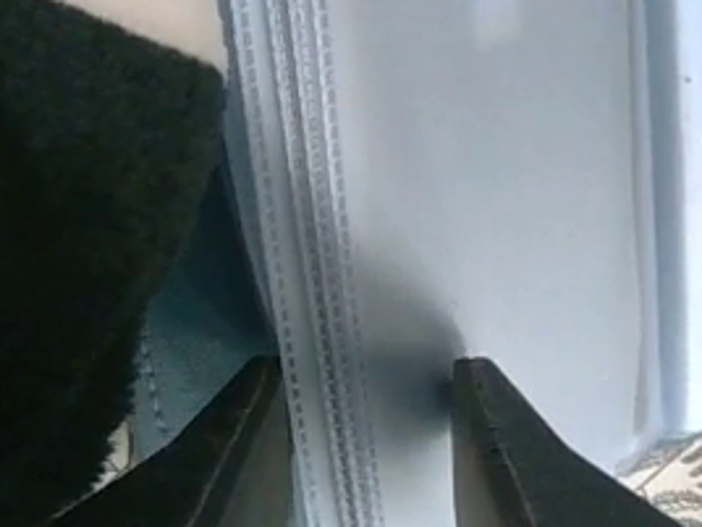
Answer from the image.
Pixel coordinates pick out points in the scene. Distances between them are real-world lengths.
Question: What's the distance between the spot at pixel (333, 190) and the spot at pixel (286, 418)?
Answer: Estimated: 3.0 cm.

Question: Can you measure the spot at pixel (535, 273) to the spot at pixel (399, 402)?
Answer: The distance is about 2.7 cm.

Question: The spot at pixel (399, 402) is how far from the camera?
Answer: Estimated at 15.8 cm.

